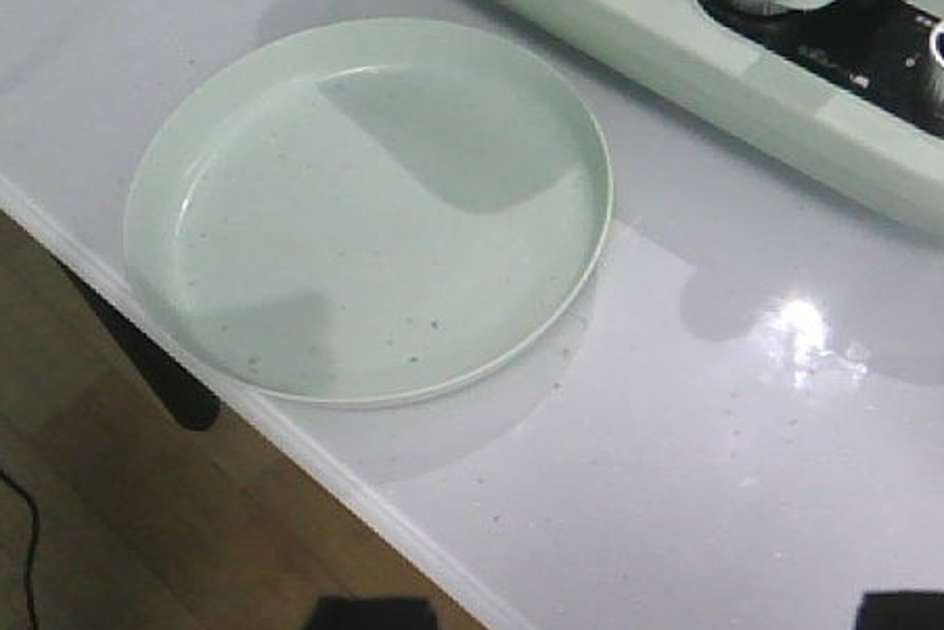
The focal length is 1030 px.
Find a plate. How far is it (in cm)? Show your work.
Location: (371, 208)
Edges: (126, 212), (610, 212)
Apparent size = 610 - 126 = 484 px
Real size ≈ 18.5 cm
Depth = focal length × real size / apparent size = 1030 × 18.5 / 484 = 39.4 cm
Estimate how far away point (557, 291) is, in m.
0.39
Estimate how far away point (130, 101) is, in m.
0.45
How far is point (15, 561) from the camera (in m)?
1.21
